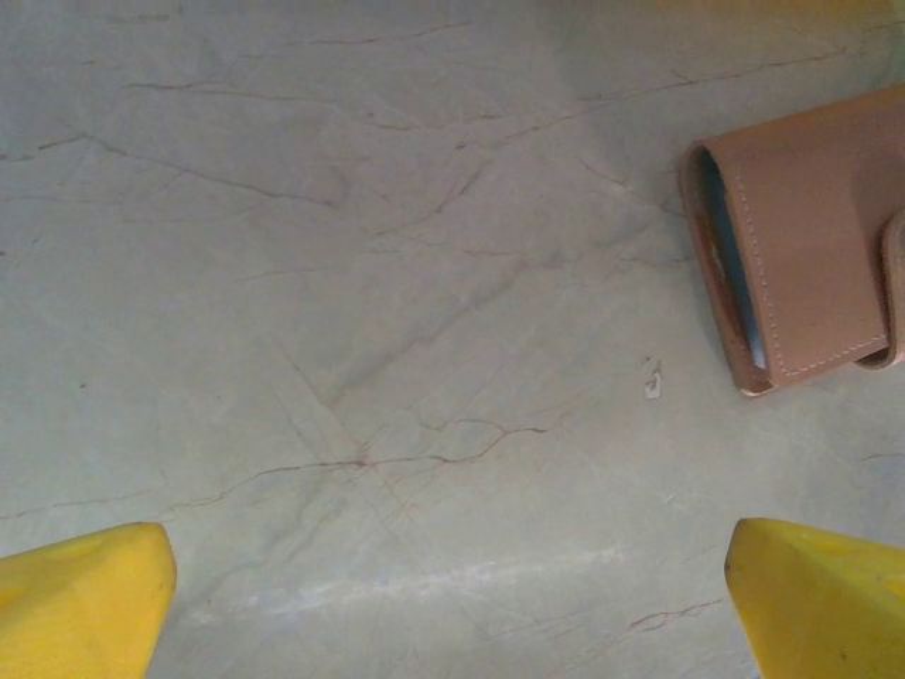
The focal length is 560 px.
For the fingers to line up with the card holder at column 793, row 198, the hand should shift 0.096 metres to the right.
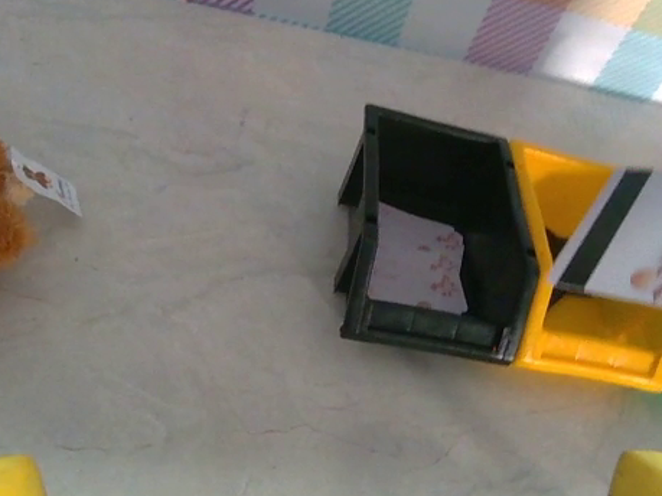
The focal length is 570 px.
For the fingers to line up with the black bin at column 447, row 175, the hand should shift 0.105 metres to the right.
